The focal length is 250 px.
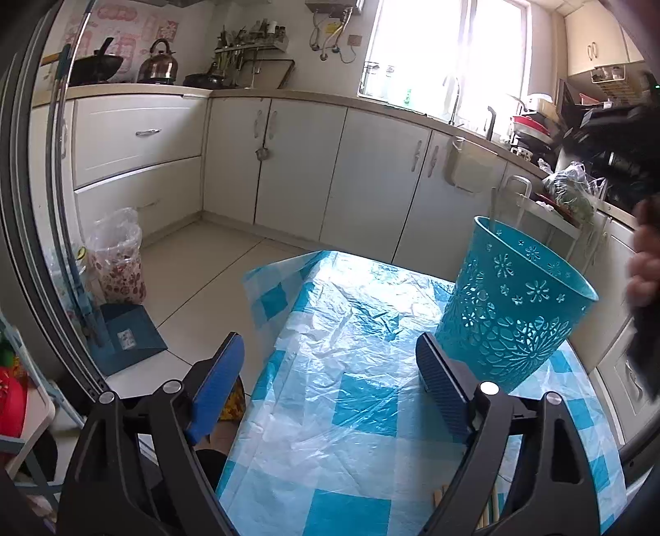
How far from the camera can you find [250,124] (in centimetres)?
108.2

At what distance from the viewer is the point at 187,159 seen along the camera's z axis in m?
1.102

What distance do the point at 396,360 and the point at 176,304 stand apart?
33.81 inches

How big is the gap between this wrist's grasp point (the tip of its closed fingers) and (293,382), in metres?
0.096

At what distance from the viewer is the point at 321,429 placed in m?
0.165

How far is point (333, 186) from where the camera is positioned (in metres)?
1.142

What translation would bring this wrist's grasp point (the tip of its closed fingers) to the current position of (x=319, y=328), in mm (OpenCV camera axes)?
(-10, 29, 131)

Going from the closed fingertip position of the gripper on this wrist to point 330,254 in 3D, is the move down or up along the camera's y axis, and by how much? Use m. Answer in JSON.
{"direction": "up", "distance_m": 0.057}

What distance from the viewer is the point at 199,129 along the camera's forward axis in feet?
3.572

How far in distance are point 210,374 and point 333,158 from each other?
3.739ft

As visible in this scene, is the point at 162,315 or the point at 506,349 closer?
the point at 506,349

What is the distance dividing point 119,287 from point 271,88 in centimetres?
146.9

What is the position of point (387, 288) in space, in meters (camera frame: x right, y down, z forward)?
(0.085, 0.030, 0.361)

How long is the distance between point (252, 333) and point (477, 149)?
1068mm

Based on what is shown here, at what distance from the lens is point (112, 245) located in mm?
588

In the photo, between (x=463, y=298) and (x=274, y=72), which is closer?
(x=463, y=298)

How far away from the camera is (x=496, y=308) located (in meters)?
0.149

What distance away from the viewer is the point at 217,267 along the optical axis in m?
1.069

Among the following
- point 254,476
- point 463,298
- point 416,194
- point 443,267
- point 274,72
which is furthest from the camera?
point 274,72

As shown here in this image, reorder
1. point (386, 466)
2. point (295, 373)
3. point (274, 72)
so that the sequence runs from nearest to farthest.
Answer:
point (386, 466) → point (295, 373) → point (274, 72)

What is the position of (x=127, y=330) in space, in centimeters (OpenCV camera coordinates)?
(-67.0, 20.8, 63.2)

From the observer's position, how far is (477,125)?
4.208ft

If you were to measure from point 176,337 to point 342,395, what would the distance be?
2.373 ft

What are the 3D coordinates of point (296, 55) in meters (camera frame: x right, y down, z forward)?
(-0.220, -1.480, 1.290)

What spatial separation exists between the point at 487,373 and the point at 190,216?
1.530m

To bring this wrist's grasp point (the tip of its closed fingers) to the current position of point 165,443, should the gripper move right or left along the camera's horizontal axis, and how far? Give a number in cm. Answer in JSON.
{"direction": "left", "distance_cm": 4.2}

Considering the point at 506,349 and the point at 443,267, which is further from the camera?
the point at 443,267
